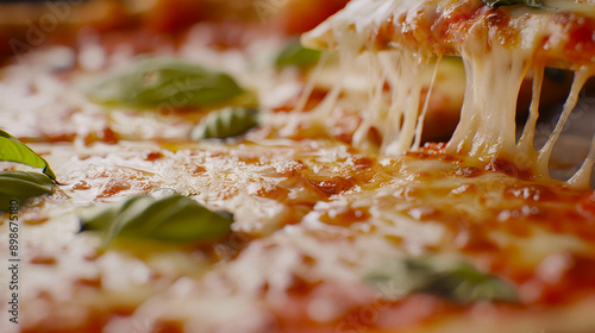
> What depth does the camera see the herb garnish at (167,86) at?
305 mm.
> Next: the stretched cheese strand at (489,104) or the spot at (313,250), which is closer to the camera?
The spot at (313,250).
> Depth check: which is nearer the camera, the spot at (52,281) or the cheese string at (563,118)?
The spot at (52,281).
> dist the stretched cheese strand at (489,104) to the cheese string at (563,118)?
20 mm.
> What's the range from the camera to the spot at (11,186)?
214 mm.
